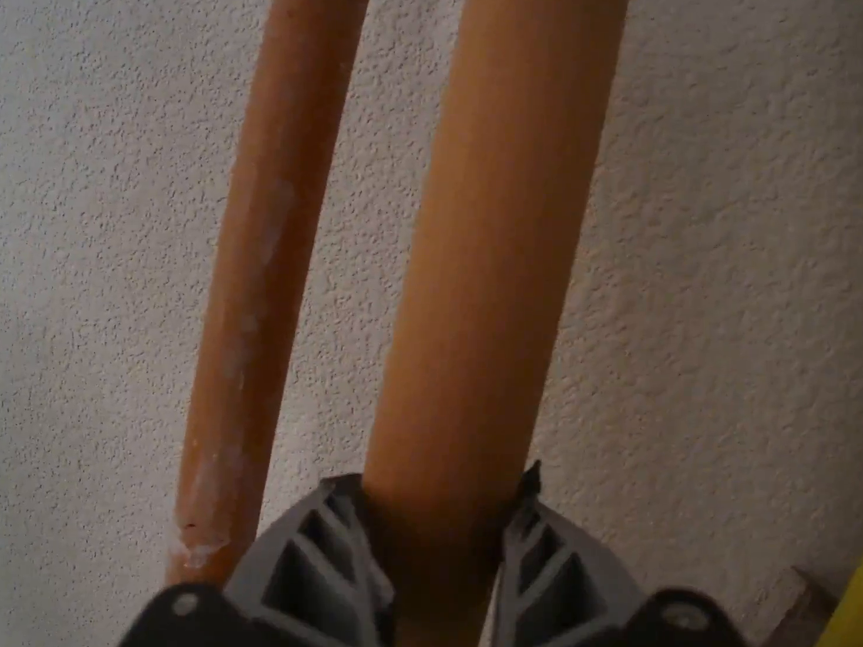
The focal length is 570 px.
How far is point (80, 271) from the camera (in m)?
0.280
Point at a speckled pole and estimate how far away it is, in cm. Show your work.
Position in the image: (288, 171)
Opposite edges: (235, 159), (327, 180)
Size in pixels = sqrt((327 - 235)^2 + (180 - 159)^2) = 94 px
Real size: about 2.3 cm
Depth = focal length * real size / size in pixels = 570 * 2.3 / 94 = 13.9 cm
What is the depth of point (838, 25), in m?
0.168
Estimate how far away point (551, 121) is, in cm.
9.1
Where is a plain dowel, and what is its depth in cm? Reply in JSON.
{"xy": [499, 171], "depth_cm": 9.2}
